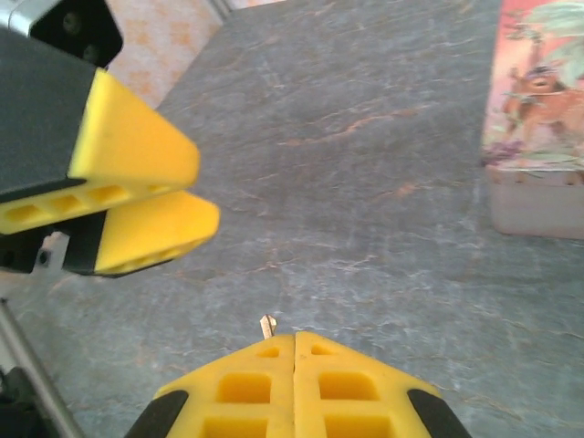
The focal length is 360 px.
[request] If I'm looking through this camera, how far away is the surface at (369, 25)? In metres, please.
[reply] 0.496 metres.
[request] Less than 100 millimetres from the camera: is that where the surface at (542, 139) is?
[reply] No
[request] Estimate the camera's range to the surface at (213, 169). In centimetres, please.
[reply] Estimated at 49.4 centimetres.
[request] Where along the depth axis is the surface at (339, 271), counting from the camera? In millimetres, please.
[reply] I'd estimate 323 millimetres.
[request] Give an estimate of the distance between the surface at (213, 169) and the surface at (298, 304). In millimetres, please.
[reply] My estimate is 251 millimetres.
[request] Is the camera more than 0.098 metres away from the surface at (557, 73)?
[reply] Yes
